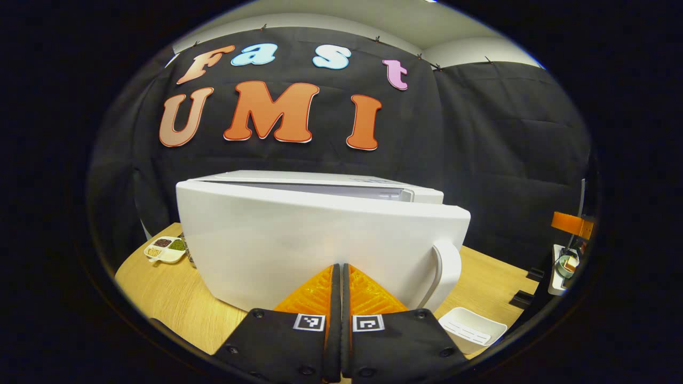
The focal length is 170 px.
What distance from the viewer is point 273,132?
1.962 feet

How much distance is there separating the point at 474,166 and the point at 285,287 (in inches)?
42.76

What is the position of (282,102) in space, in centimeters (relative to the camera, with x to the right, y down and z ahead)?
(-24.2, -43.5, 57.2)

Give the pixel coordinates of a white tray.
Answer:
(472, 330)

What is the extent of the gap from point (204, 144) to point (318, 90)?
1.821ft

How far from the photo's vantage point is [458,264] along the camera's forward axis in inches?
4.45

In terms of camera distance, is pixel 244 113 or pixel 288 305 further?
pixel 244 113

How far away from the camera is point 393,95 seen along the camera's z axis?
750 mm

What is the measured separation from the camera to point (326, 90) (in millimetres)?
626

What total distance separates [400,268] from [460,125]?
115.5 cm

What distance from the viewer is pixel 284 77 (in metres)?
0.545

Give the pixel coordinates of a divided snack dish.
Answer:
[164, 249]

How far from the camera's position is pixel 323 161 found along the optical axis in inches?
27.62

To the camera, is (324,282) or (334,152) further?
(334,152)

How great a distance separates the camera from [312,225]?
5.34 inches

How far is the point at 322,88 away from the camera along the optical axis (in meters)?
0.618

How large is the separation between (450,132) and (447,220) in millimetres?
1108

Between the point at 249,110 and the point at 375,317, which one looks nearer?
the point at 375,317

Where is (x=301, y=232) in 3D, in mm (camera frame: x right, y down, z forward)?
(-33, 35, 137)
